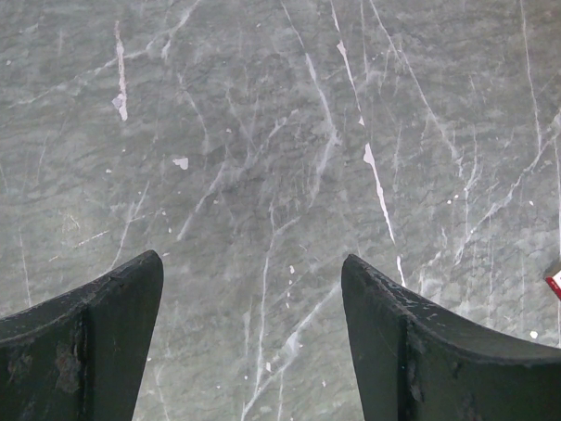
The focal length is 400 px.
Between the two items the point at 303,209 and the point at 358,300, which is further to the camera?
the point at 303,209

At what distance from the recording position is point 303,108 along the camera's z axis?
0.393 meters

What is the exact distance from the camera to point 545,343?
1.249 ft

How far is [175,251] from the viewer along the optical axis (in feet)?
1.103

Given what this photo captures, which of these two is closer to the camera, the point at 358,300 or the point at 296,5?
the point at 358,300

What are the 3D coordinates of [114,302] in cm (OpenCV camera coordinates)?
(-4.2, 2.3, 10.0)

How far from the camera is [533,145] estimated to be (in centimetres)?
43.6

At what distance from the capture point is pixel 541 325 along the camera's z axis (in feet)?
1.261

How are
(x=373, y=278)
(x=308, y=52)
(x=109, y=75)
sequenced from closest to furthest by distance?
(x=373, y=278) → (x=109, y=75) → (x=308, y=52)

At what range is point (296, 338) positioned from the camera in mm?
338

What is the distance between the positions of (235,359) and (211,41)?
298 millimetres

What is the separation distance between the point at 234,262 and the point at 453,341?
0.281m

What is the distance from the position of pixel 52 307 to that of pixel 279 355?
0.877ft

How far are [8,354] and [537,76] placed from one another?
551mm

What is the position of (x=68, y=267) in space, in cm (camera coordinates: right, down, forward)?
(-17.2, 4.6, 31.6)

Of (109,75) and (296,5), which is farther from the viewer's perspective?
(296,5)

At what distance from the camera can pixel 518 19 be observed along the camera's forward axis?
478 millimetres

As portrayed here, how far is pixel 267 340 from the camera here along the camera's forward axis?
0.333 m

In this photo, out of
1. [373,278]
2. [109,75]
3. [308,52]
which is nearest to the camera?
[373,278]

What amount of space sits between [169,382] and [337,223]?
0.642 feet

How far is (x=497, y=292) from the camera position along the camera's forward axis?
0.384 metres

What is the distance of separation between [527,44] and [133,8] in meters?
0.439

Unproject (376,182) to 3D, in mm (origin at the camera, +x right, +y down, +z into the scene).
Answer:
(91, -27, 388)
